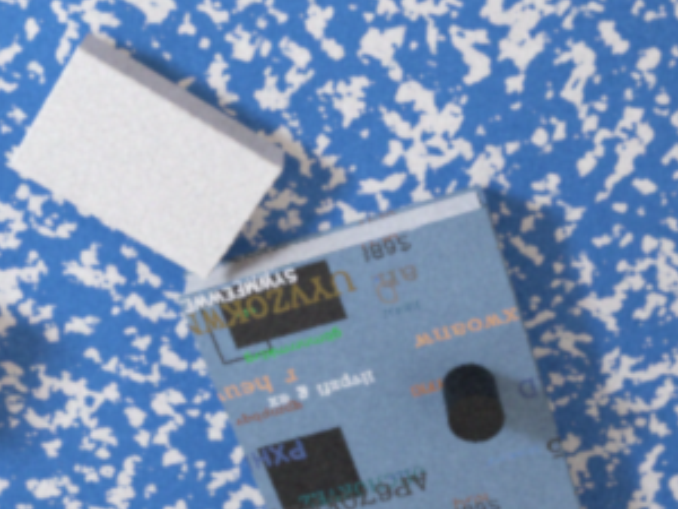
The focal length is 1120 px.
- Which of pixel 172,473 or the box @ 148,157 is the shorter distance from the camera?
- the box @ 148,157
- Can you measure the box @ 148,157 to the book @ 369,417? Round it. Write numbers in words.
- fourteen centimetres
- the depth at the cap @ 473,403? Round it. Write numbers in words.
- forty-three centimetres
